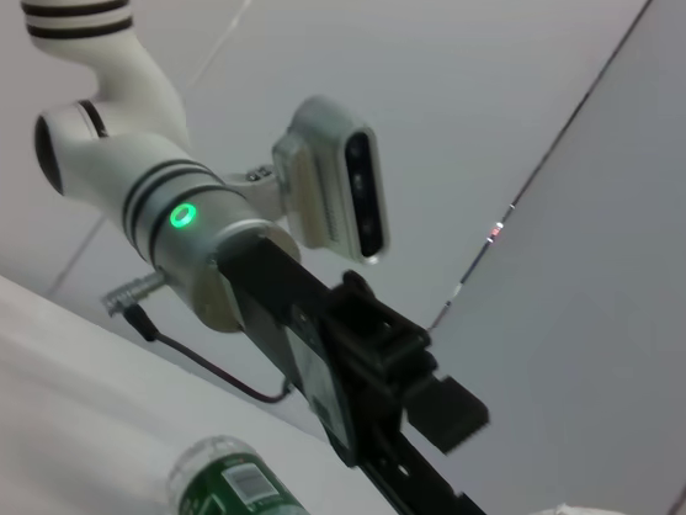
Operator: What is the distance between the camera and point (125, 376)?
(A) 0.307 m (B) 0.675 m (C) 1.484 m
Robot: B
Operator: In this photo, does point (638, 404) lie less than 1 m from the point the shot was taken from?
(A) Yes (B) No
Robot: A
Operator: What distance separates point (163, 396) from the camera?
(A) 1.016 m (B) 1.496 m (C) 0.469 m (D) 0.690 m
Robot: D
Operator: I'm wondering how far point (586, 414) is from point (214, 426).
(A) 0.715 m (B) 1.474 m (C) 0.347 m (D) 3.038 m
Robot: C
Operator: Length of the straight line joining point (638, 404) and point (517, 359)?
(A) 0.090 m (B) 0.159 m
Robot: B
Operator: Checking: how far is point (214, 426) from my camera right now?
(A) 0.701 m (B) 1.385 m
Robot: A
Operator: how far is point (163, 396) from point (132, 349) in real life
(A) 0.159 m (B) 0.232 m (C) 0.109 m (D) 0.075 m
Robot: C
